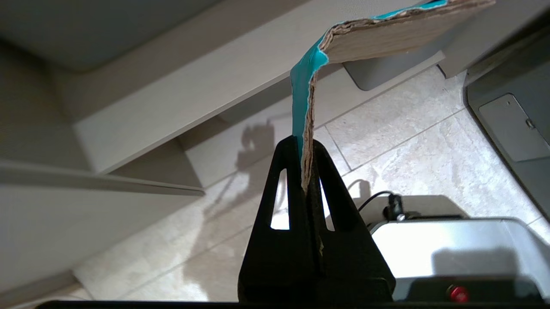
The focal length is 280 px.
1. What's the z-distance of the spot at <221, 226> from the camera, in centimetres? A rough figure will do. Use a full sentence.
Along the camera's viewing axis, the spot at <221, 226> is 69 cm out.
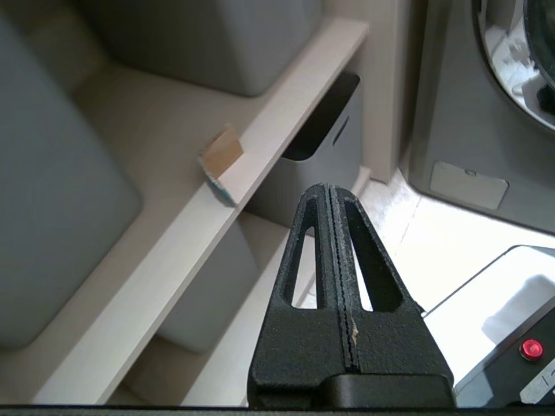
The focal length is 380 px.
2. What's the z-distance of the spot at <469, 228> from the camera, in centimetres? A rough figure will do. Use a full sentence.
Along the camera's viewing axis, the spot at <469, 228> is 84 cm out.
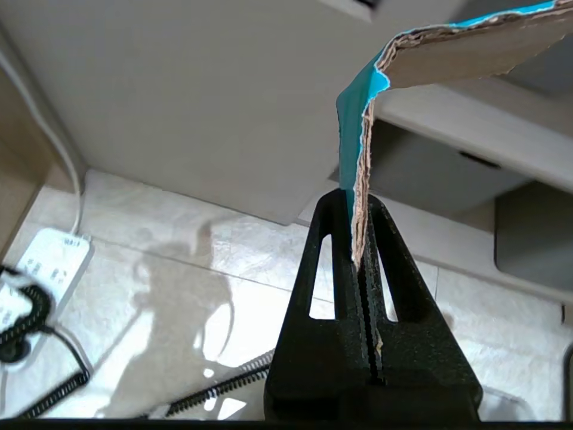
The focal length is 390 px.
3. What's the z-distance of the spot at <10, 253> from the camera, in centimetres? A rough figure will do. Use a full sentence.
Along the camera's viewing axis, the spot at <10, 253> is 70 cm out.
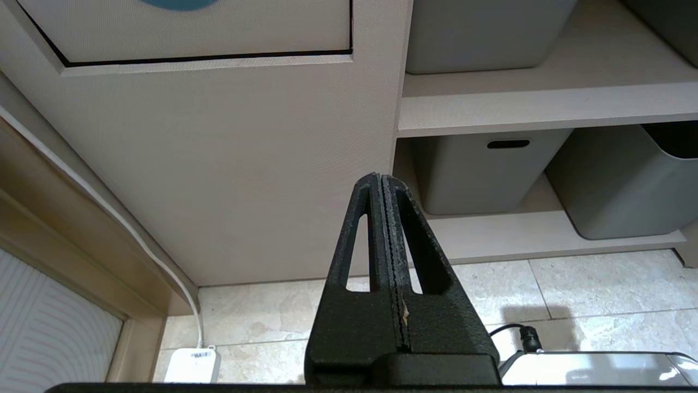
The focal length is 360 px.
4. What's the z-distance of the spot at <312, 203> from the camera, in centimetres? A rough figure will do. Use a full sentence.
Along the camera's viewing axis, the spot at <312, 203> is 56 cm out.
